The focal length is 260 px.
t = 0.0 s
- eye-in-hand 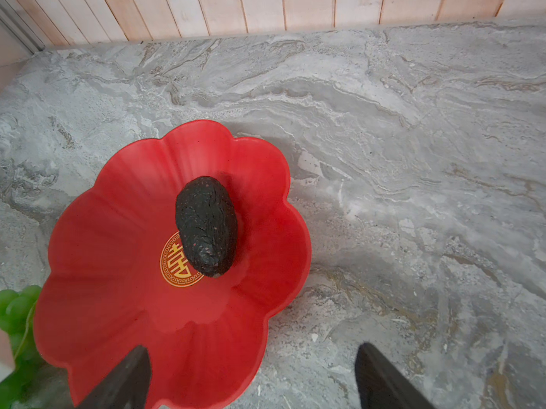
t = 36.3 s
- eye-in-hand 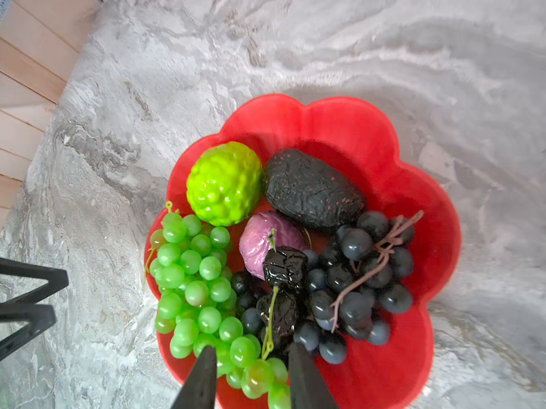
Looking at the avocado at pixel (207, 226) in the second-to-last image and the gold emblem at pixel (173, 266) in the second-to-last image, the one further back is the gold emblem.
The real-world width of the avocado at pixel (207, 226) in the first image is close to 2.0 inches.
